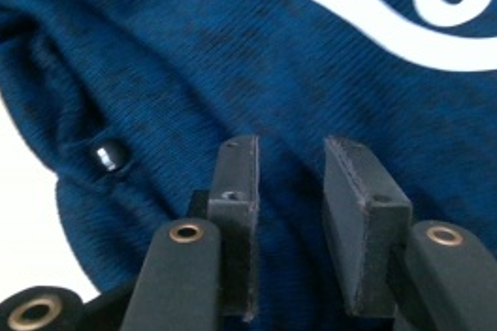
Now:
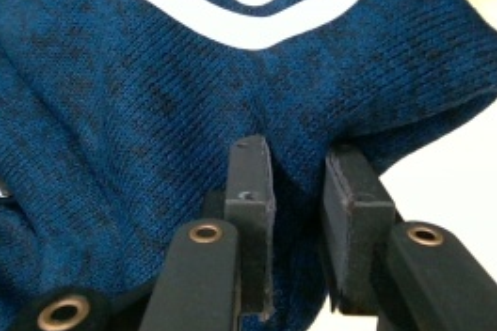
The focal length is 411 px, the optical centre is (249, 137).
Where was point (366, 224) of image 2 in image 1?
on the gripper
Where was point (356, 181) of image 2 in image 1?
on the gripper
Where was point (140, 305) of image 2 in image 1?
on the gripper
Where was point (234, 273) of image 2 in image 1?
on the gripper
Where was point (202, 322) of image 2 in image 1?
on the gripper
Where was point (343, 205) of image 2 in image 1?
on the gripper
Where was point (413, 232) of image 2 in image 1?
on the gripper
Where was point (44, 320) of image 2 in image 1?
on the gripper
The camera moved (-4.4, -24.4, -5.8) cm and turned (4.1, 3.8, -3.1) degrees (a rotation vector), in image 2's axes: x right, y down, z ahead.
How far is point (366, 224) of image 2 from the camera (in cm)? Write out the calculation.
In image 1: it moves with the camera, so can't triangulate
Estimated depth ≈ 7.4 cm
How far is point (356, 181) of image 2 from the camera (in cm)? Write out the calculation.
In image 1: it moves with the camera, so can't triangulate
Estimated depth ≈ 8.1 cm
